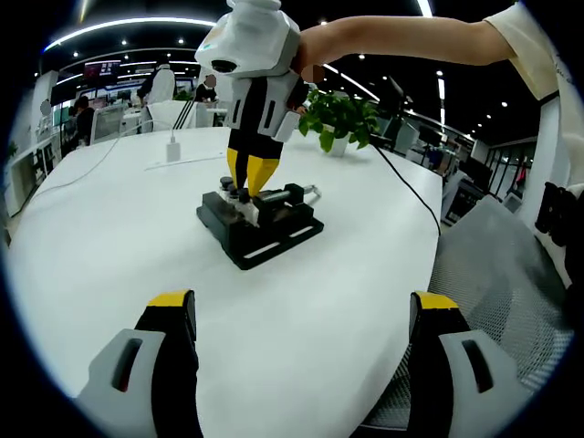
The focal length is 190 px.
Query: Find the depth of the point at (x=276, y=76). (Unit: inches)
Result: 5.4 in from the camera.
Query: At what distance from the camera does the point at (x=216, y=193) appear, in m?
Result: Approximately 0.232 m.
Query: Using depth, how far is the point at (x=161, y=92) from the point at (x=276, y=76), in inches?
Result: They're about 91.1 in apart.
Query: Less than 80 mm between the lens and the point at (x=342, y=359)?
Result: no
